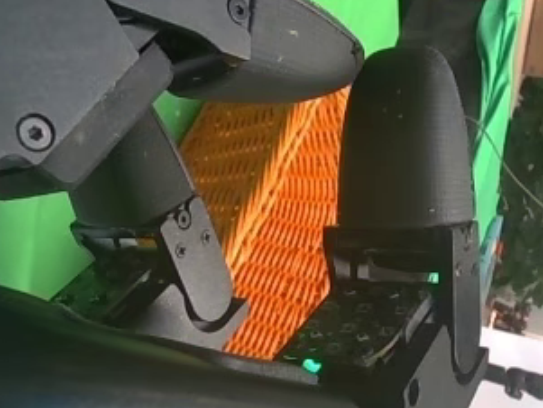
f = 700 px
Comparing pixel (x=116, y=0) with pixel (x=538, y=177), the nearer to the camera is pixel (x=116, y=0).
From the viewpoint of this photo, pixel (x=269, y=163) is 0.381 metres away.
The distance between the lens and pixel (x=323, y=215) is 0.576 metres.
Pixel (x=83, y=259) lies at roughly 0.400 metres from the camera.
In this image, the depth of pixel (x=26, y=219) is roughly 0.346 metres.
